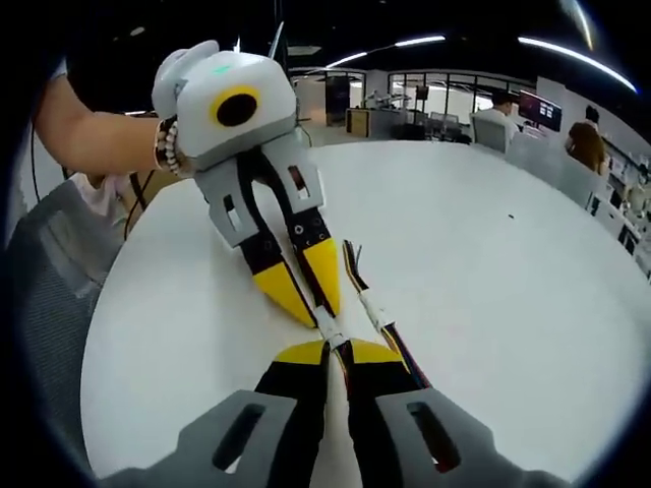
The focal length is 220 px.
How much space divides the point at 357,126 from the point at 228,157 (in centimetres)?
504.6

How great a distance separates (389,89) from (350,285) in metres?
6.792

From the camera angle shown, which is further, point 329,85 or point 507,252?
point 329,85

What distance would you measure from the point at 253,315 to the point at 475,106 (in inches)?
256.28

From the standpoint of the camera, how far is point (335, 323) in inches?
5.42

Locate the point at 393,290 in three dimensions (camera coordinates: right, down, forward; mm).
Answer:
(46, 33, 160)

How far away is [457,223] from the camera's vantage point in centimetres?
23.6

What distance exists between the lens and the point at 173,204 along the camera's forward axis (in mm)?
321

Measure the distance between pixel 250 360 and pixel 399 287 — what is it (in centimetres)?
12.1

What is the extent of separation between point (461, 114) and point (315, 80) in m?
4.060

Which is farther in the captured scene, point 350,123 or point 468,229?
point 350,123

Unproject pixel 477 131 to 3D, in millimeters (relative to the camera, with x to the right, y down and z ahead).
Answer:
(1354, -1093, 1475)

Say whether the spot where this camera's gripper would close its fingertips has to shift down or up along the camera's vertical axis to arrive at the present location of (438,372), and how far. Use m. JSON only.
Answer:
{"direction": "down", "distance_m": 0.021}

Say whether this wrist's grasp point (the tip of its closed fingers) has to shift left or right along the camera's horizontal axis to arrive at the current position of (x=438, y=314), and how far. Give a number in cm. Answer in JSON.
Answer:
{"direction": "right", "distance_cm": 6.5}

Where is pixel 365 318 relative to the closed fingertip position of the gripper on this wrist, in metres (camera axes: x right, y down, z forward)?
(0.011, -0.006, 0.014)

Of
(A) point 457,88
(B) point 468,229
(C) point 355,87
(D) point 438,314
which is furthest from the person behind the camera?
(C) point 355,87

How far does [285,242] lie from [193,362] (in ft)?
0.466

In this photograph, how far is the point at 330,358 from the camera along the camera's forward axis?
0.382 feet

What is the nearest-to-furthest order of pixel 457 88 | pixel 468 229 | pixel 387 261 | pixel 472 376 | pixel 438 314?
pixel 472 376
pixel 438 314
pixel 387 261
pixel 468 229
pixel 457 88

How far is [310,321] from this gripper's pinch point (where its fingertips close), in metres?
0.027

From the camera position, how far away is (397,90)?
481.6 cm

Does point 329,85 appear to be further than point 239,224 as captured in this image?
Yes

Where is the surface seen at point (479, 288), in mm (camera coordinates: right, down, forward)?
(127, 35, 154)

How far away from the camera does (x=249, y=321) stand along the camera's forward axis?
5.50 inches

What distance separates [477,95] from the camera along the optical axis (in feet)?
11.949

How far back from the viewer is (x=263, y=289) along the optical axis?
0.124 metres

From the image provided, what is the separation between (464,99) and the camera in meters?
3.914
